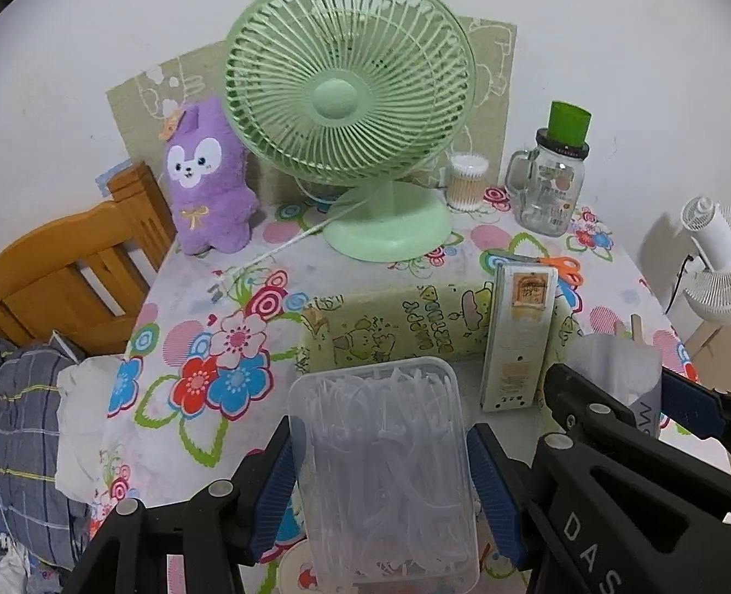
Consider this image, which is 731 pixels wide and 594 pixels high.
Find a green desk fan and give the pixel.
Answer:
(350, 103)

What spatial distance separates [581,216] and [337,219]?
38.4 centimetres

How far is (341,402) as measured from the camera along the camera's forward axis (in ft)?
0.360

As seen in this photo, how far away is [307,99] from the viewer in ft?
0.736

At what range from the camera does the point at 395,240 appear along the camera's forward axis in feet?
1.318

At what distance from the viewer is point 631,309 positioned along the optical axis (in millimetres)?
322

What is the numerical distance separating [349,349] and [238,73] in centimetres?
25.2

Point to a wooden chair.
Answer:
(63, 278)

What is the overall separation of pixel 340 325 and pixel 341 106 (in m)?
0.170

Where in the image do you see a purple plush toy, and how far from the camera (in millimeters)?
(208, 180), 384 millimeters

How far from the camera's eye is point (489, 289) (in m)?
0.235

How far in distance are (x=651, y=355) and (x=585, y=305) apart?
0.273 metres

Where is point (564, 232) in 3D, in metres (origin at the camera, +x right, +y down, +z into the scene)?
(0.279, -0.100, 0.412)

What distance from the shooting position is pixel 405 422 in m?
0.105

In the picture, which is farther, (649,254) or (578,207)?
(649,254)

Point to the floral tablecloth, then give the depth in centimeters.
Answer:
(194, 349), 34.1 centimeters

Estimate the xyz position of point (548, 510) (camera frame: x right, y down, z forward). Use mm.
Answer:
(39, 45, 53)

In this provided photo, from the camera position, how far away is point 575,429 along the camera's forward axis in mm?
77

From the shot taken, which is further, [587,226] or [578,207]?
[578,207]

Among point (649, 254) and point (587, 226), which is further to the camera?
point (649, 254)

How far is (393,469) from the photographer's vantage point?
0.097 metres
